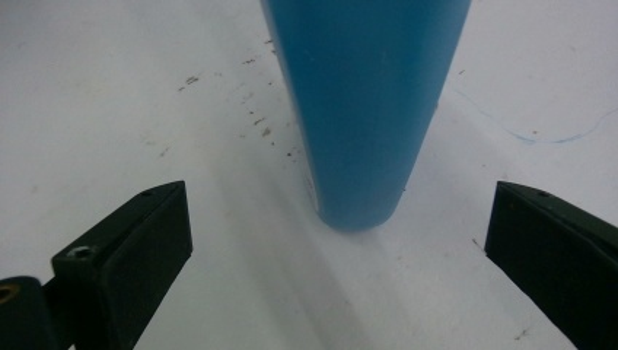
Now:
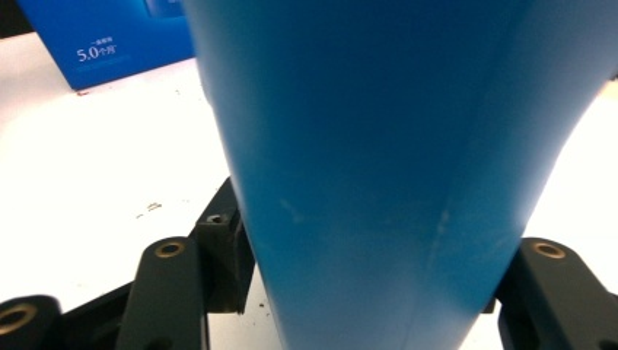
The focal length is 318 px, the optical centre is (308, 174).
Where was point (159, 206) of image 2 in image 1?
[196, 79]
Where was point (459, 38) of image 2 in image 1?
out of view
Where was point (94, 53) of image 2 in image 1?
out of view
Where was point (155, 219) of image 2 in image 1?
[195, 92]
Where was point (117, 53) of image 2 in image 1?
out of view
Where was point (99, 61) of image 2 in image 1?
out of view
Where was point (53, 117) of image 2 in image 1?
out of view
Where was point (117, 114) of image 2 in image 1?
out of view
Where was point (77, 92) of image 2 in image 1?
out of view
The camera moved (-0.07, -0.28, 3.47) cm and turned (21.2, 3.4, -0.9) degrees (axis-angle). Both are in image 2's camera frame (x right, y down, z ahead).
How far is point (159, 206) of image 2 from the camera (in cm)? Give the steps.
In image 1: (196, 79)
Lens distortion: small
With the camera's turn undone = (196, 79) rotated by (-21.2, -3.4, 0.9) degrees = (180, 197)
Parallax in x = 180 - 159 = 21 px
Pixels from centre = 180 - 308 = -128 px
Depth = (focal length * move right - pixels from centre * move ahead) / parallax = (318 * (-0.07) - (-128) * 3.47) / 21 = (-22.26 - (-444.16)) / 21 = 421.9 / 21 = 20.1 cm
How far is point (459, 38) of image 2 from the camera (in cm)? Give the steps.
In image 1: out of view, so can't triangulate
Depth by eye ≈ 3.3 cm
